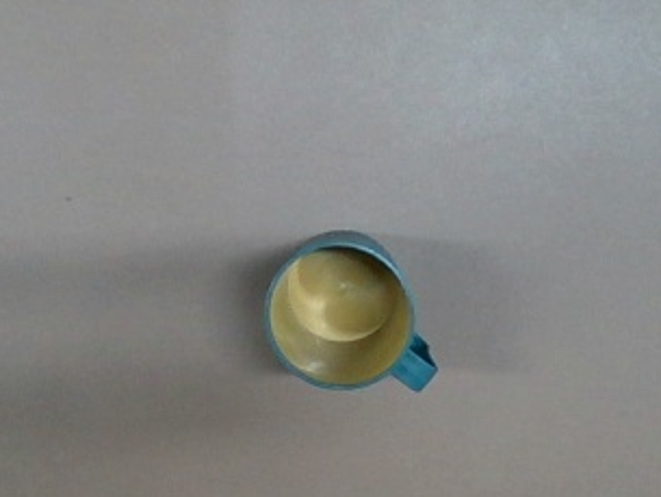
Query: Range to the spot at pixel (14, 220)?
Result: 55.5 centimeters
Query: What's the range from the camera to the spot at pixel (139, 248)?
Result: 55.5 centimeters
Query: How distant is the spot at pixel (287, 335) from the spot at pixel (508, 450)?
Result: 17.5 centimeters
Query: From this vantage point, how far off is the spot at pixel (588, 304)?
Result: 55.3 centimeters
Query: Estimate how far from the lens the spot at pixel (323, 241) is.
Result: 52.1 centimeters
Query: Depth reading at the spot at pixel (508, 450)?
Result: 56.7 centimeters
